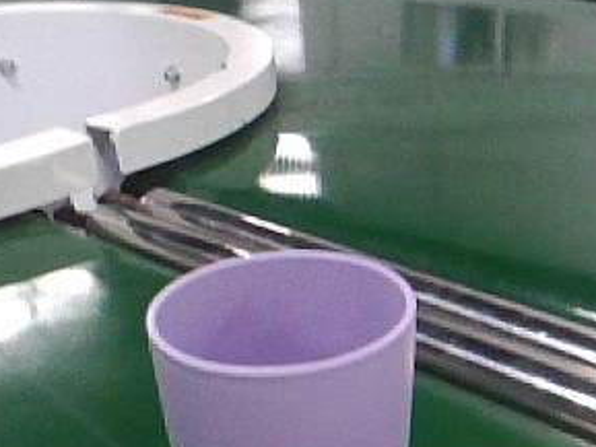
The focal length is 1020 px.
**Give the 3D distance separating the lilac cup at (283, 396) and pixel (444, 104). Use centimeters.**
Looks like 60.1 centimeters.

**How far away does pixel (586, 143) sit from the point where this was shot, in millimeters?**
Roughly 713 millimeters from the viewpoint.

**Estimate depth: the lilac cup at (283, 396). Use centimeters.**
Looks like 25.9 centimeters.

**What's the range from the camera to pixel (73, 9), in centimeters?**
Roughly 109.5 centimeters.

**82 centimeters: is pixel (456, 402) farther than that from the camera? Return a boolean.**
False

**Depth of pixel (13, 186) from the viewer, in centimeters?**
Around 63.6 centimeters.

